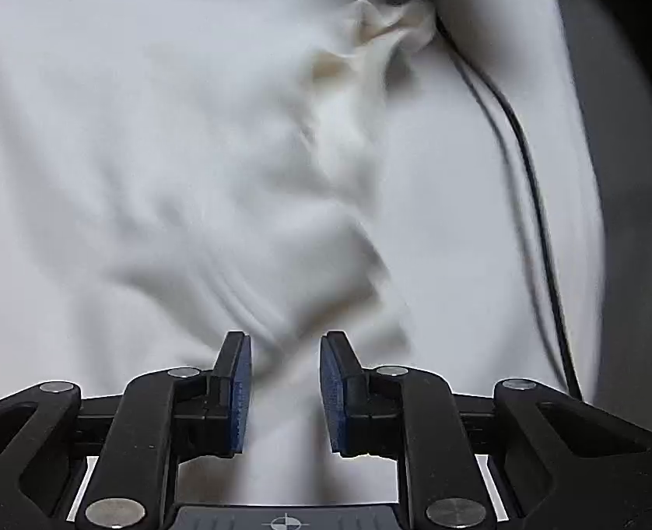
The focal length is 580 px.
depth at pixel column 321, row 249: 22.1cm
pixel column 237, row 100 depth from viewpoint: 25.8cm
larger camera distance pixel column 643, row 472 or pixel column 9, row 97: Pixel column 9, row 97
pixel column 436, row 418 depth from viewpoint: 9.0cm
